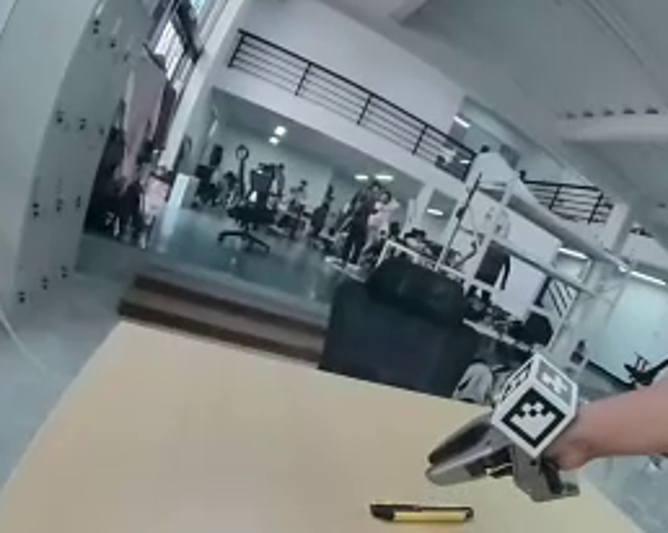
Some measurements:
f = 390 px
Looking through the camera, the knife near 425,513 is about 0.5 m away.
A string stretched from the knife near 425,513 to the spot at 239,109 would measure 5.7 m.
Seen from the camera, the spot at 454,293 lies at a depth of 1.3 m.
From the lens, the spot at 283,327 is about 3.1 m away.
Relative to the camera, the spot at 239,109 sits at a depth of 5.4 m.
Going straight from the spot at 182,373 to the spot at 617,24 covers 2.8 m.
